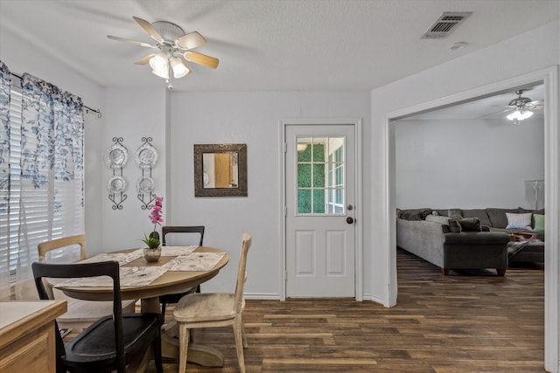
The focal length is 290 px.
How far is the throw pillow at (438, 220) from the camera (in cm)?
458.2
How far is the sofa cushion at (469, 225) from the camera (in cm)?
424.2
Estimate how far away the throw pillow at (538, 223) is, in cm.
517.6
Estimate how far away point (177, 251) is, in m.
2.44
